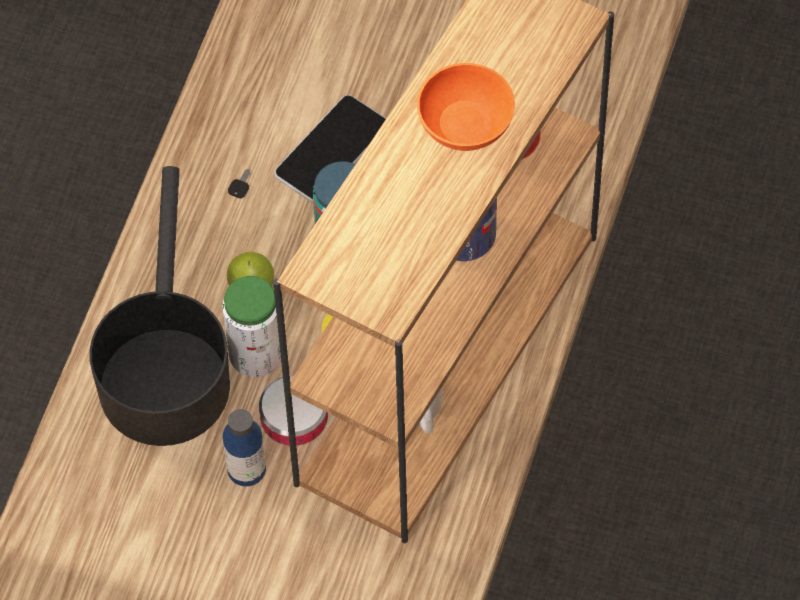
<question>distance the bottle located at (244, 449) and the can located at (277, 416)
No need to be exact.</question>
<answer>0.1 m.</answer>
<question>Work out how far the spot at pixel (358, 168) is from the camera's viewpoint. No need to be exact.</question>
<answer>3.5 m.</answer>
<question>For this image, determine the depth of the can located at (277, 416). No need to be exact.</question>
<answer>3.9 m.</answer>
<question>Say the depth of the bottle located at (244, 449). No need to be exact.</question>
<answer>3.8 m.</answer>
<question>What distance separates the jar located at (251, 326) from the camera? No need to be exact.</question>
<answer>3.9 m.</answer>
